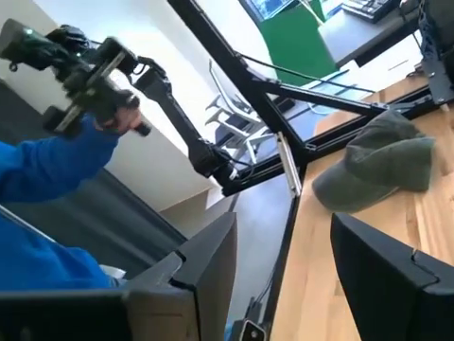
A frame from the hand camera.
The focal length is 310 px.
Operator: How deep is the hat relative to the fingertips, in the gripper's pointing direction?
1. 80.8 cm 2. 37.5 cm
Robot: 2
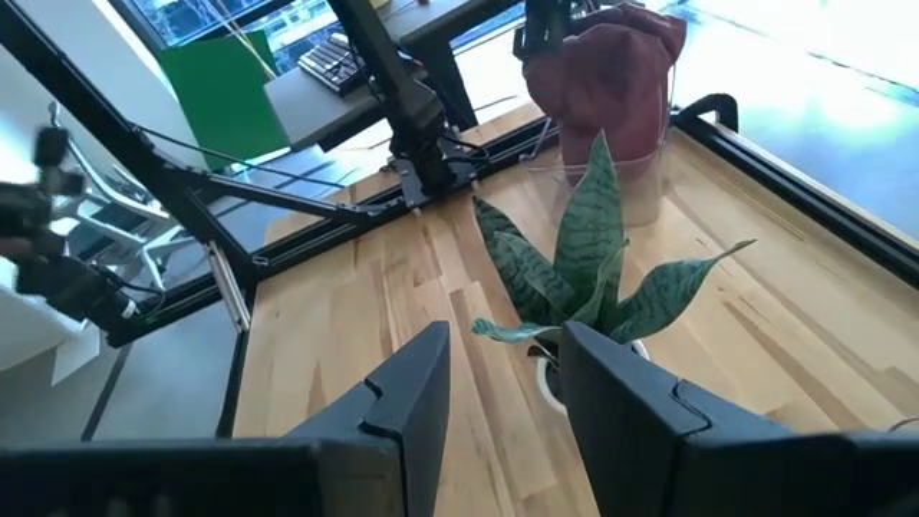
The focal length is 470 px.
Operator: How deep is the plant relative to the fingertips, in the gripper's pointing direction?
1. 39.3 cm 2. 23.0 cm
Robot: 2
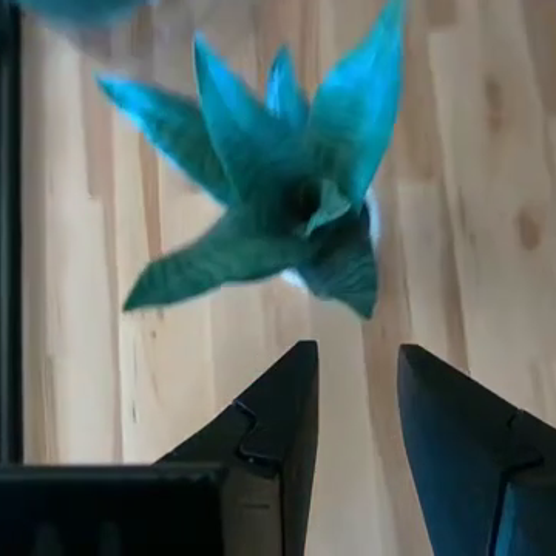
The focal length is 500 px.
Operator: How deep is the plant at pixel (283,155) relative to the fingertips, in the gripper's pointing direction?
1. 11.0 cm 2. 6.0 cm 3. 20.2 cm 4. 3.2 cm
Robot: 3
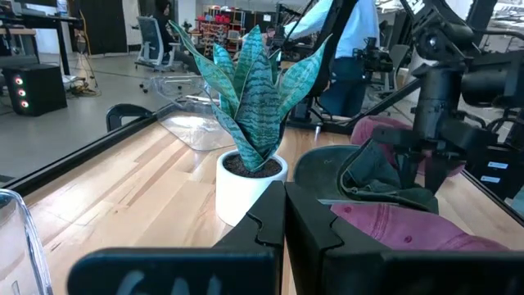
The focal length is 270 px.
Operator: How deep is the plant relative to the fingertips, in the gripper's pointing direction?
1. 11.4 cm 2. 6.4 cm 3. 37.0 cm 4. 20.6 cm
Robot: 4
